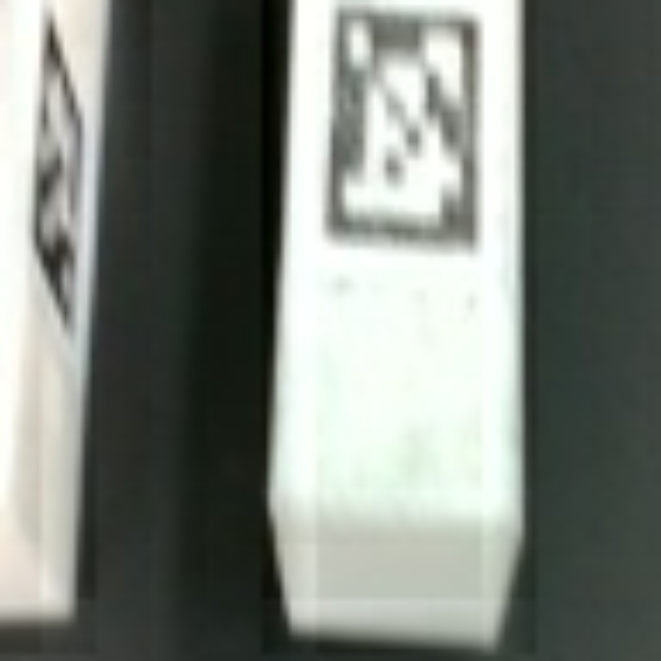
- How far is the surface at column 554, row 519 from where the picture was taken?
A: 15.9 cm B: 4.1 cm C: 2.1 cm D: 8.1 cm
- A
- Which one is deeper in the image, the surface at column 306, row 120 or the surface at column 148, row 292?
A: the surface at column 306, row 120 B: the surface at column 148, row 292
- B
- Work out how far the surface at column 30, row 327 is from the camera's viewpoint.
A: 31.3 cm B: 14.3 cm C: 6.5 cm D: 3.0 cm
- B
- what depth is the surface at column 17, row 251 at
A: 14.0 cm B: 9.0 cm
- A
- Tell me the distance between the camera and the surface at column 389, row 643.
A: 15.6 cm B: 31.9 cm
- A
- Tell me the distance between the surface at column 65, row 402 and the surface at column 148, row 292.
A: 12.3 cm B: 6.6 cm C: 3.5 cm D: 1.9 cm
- D
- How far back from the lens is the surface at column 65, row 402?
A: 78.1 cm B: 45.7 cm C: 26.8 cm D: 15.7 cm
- D
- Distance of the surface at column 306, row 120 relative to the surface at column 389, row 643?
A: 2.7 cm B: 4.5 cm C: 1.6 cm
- B
